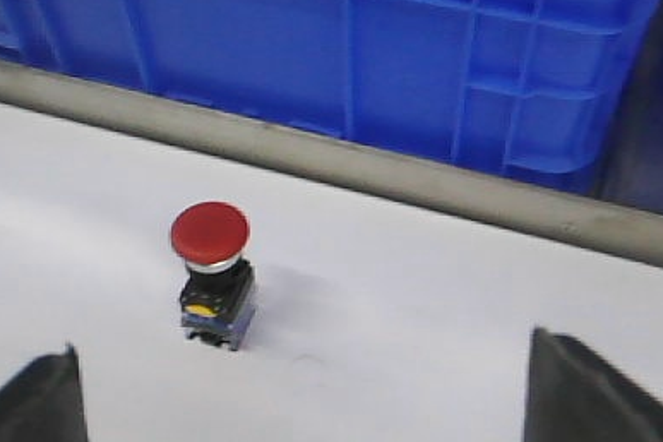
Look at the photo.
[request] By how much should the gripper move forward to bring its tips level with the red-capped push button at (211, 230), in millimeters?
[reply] 269
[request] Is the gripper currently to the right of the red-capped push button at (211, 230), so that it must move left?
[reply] Yes
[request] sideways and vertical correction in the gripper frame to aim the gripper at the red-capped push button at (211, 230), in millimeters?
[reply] 41 left / 94 down
